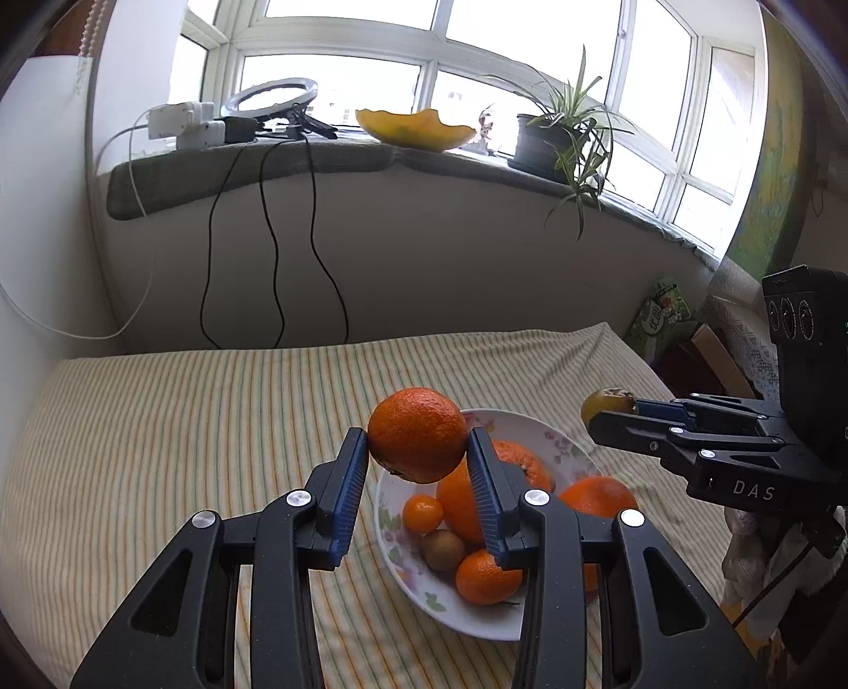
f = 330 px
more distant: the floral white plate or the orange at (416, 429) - the floral white plate
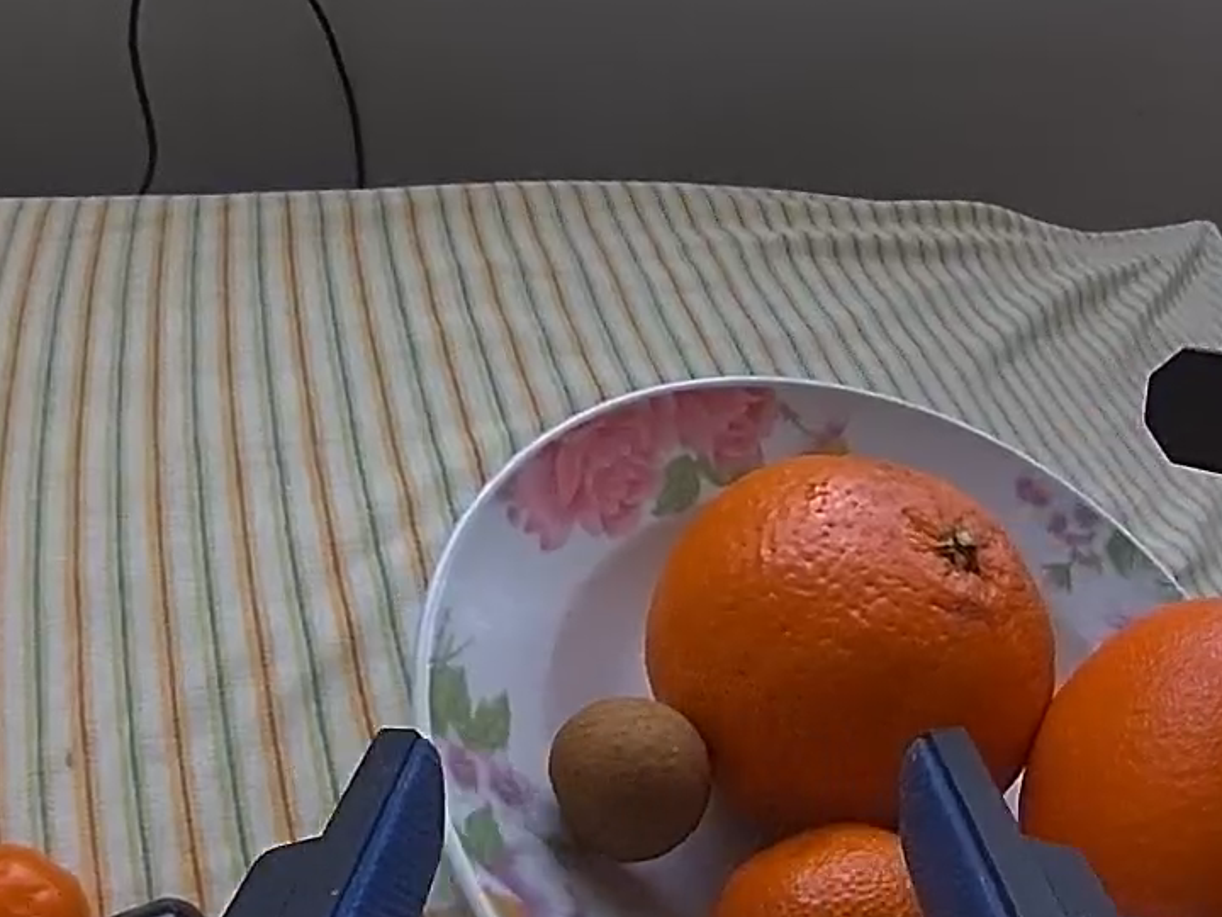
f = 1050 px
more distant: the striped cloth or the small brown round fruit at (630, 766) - the striped cloth
